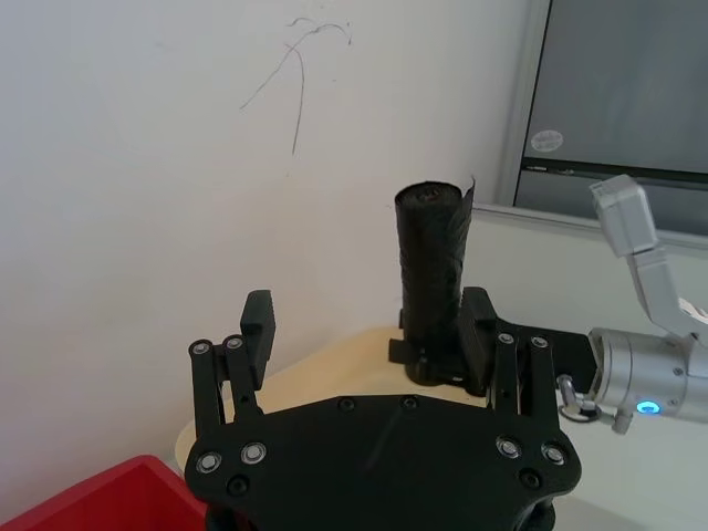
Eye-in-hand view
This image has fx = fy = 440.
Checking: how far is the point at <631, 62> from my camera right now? about 86.4 cm
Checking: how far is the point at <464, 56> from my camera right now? about 70.2 cm
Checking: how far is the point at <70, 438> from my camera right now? about 34.8 cm
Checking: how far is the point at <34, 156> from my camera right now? about 28.3 cm
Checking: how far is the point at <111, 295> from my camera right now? about 35.1 cm
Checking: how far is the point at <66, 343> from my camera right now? about 33.2 cm
